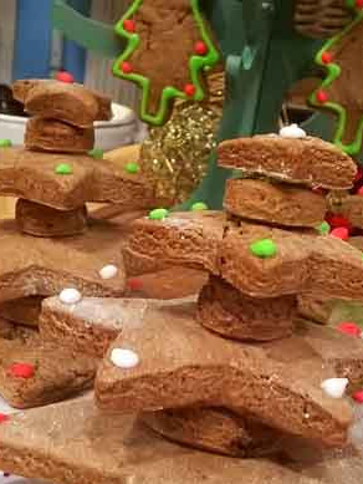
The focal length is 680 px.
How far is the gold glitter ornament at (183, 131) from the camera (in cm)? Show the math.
Opposite edges: (219, 66), (171, 206)
Actual size: about 9.6 cm
Apparent size = sqrt((219 - 171)^2 + (206 - 66)^2) = 148 px
Depth = focal length * actual size / apparent size = 680 * 9.6 / 148 = 44.1 cm
